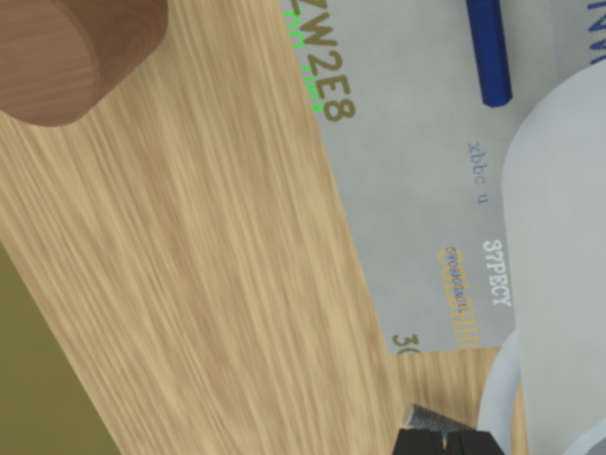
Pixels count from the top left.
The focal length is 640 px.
Seen from the camera, of the hex key seen at x=479, y=12 and the spot at x=53, y=390 the further one is the spot at x=53, y=390.
Seen from the camera, of the spot at x=153, y=341 and the spot at x=35, y=79 the further one is the spot at x=153, y=341.
Seen from the camera, of the spot at x=514, y=260 and the spot at x=131, y=363 the further one is the spot at x=131, y=363.
